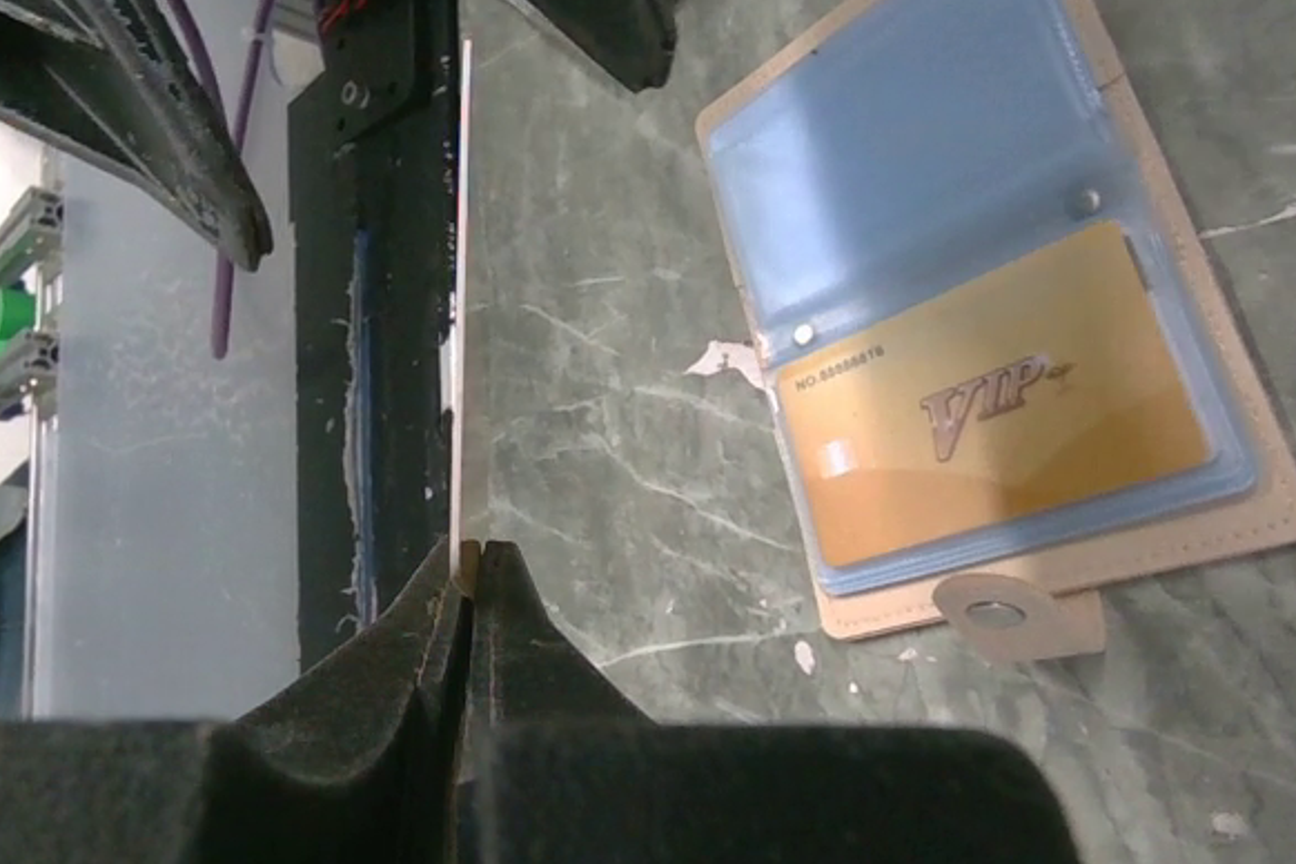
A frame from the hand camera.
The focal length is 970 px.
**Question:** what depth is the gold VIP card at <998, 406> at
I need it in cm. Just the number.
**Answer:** 21.8

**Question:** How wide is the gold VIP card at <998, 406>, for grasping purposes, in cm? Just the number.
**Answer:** 5.6

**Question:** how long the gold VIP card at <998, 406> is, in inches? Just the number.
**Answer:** 3.3

